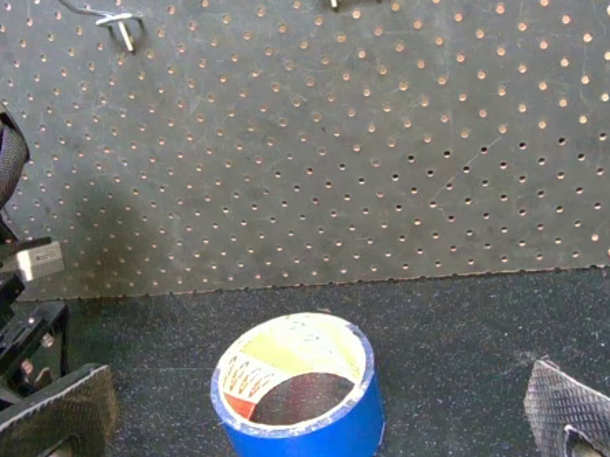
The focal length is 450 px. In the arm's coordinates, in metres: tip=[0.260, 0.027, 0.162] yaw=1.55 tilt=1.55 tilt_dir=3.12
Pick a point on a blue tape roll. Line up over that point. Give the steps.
Blue tape roll: at (297, 385)
Spot straight below the gripper: below the image
Error right in the image ≈ -0.048 m
Error up in the image ≈ 0.138 m
Image right, in the arm's axes = (cos(yaw), sin(yaw)) = (cos(1.55), sin(1.55)) = (0.021, 1.000)
Image up, in the arm's axes = (-sin(yaw), cos(yaw)) = (-1.000, 0.021)
Move = error right × image right + error up × image up = -0.048 × (0.021, 1.000) + 0.138 × (-1.000, 0.021) = (-0.139, -0.045) m
Goal = tip + move = (0.260, 0.027) + (-0.139, -0.045) = (0.121, -0.018) m
Length of the move = √((-0.139)² + (-0.045)²) = 0.146 m
Lined up to begin with (within 0.02 m)? 0.146 ≥ 0.02, so no
